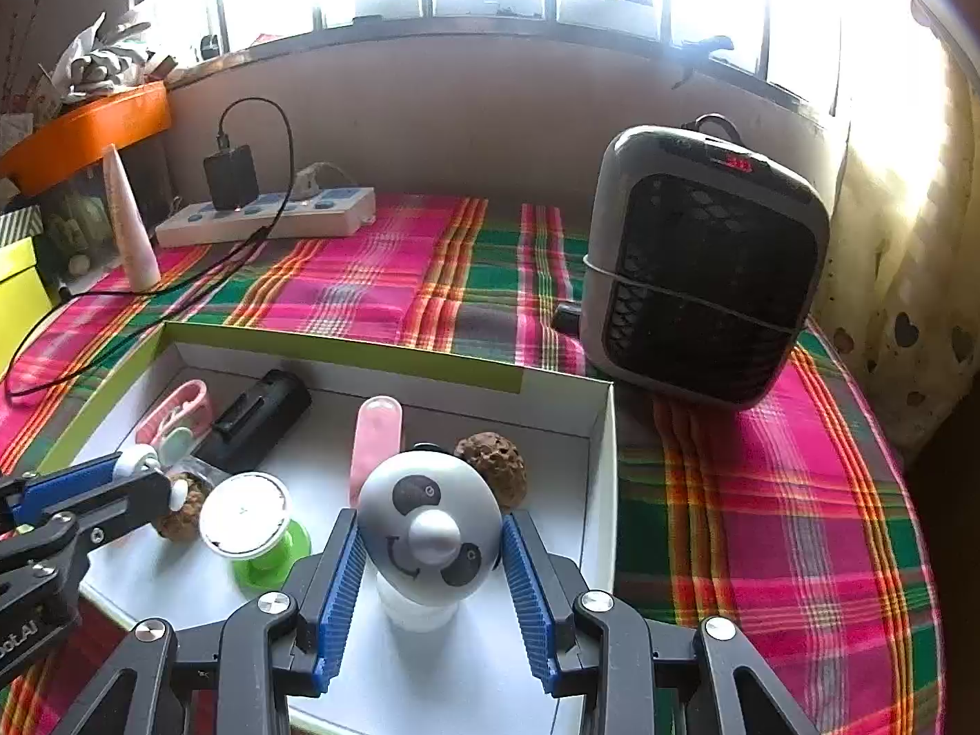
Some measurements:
The grey panda-faced ball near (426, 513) stays put; if you carried the small heater there, would you move it right or left across the image?
=> left
The small heater stays where it is. Does the white power strip need to be moved left or right to reach it?
=> right
As seen in the frame, should the small heater be carried up or down to reach the grey panda-faced ball?
=> down
